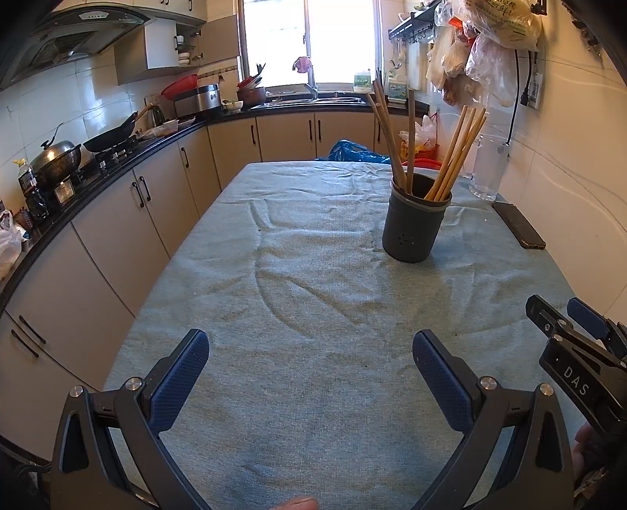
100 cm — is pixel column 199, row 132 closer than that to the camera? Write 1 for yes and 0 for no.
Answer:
0
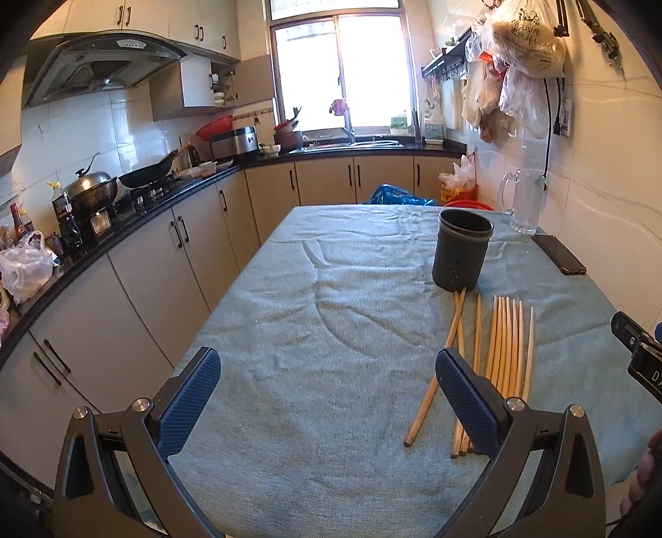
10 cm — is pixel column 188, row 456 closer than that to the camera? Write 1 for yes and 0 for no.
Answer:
0
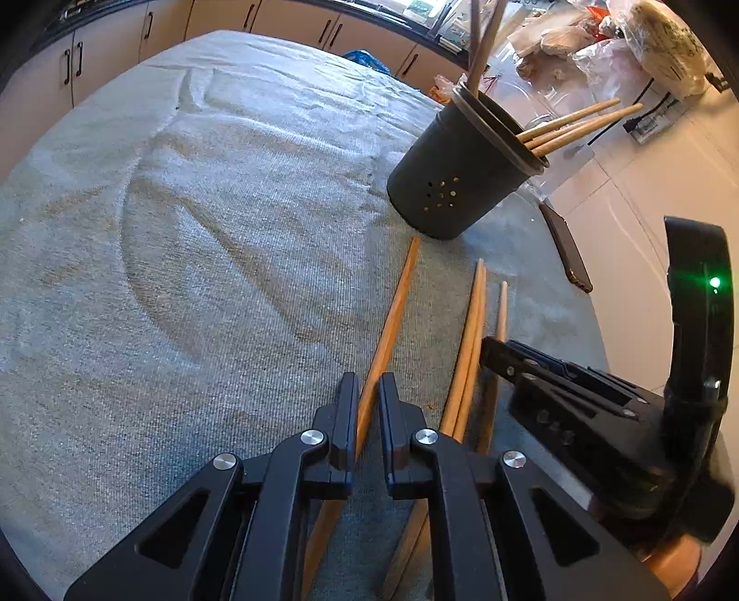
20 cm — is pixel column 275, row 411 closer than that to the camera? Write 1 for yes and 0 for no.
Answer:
1
